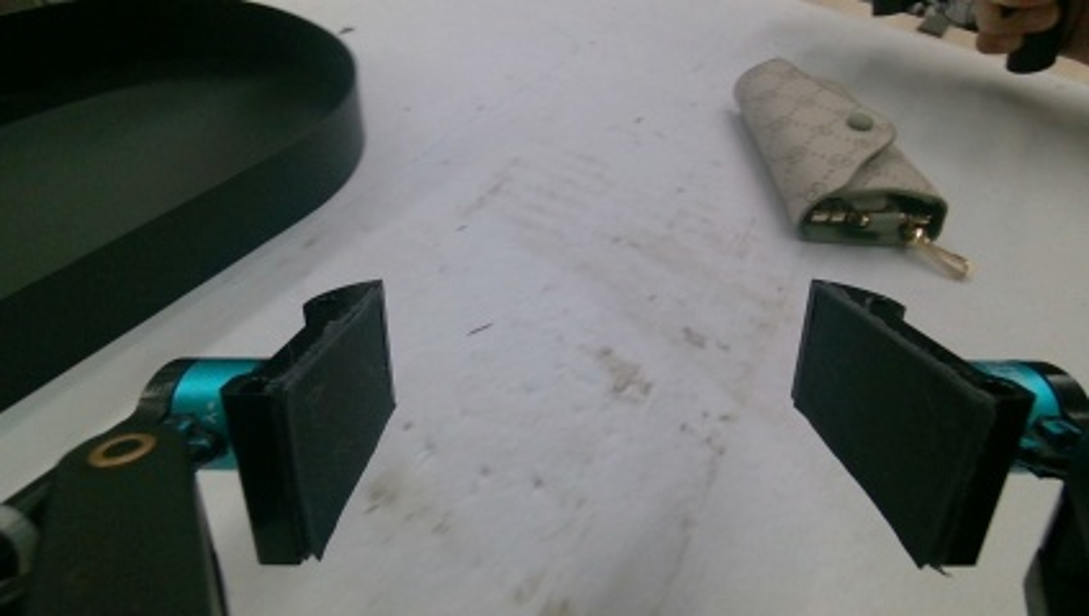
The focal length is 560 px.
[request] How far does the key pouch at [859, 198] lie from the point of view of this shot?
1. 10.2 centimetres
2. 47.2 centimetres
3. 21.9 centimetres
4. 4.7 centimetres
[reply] 3.
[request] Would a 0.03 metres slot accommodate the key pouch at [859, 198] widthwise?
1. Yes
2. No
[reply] 2.
